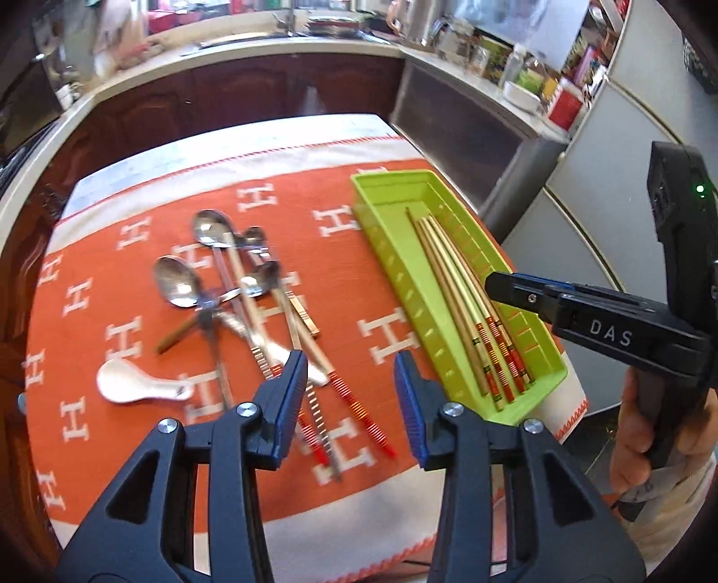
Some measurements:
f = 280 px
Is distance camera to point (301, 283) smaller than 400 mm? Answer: yes
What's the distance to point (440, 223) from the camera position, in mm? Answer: The camera sees point (440, 223) at a depth of 343 mm.
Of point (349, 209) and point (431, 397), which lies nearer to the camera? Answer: Comparing point (349, 209) with point (431, 397), the nearer to the camera is point (431, 397).
